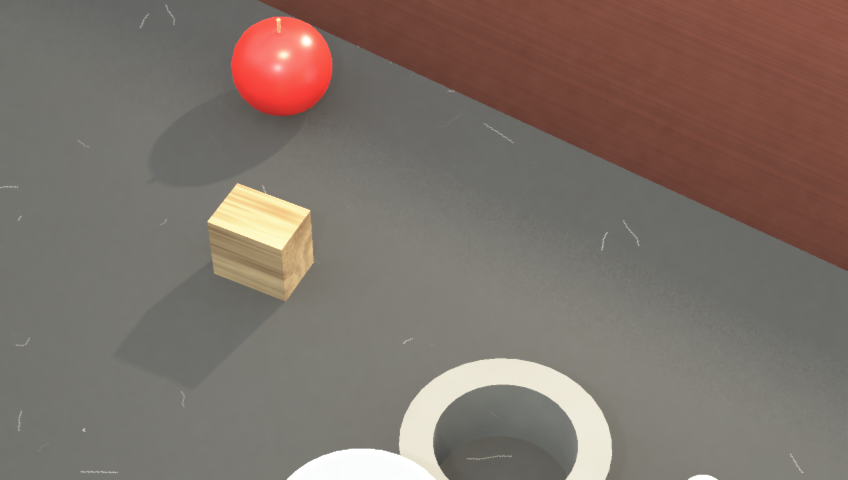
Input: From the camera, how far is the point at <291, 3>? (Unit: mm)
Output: 1771 mm
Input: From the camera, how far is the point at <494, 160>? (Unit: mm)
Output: 1094 mm
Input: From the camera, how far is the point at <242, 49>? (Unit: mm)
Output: 1088 mm
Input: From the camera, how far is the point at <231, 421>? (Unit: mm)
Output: 956 mm
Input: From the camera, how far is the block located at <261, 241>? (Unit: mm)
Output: 985 mm
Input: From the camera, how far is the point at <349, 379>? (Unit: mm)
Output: 976 mm
